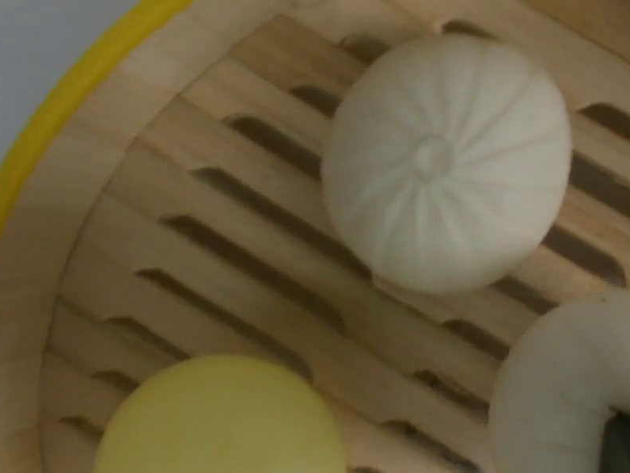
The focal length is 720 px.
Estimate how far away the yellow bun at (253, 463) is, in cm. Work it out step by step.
True size ≈ 5.5 cm
Edges: (96, 463), (344, 463)
Apparent size = 344 − 96 = 248 px
Distance = focal length × true size ÷ apparent size = 720 × 5.5 ÷ 248 = 16.0 cm
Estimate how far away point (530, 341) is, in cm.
12.8
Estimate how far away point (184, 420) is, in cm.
15.1
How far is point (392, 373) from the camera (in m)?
0.172
